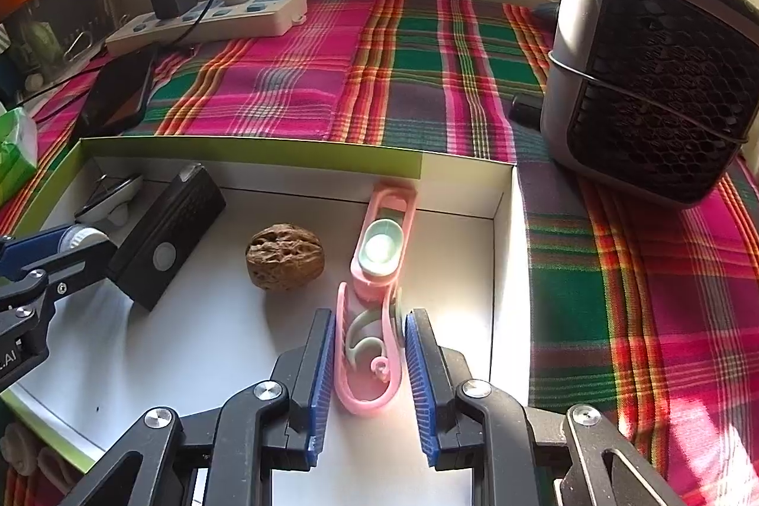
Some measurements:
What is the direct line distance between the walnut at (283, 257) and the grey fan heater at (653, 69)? 0.172 metres
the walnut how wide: 0.029 metres
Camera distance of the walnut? 0.126 metres
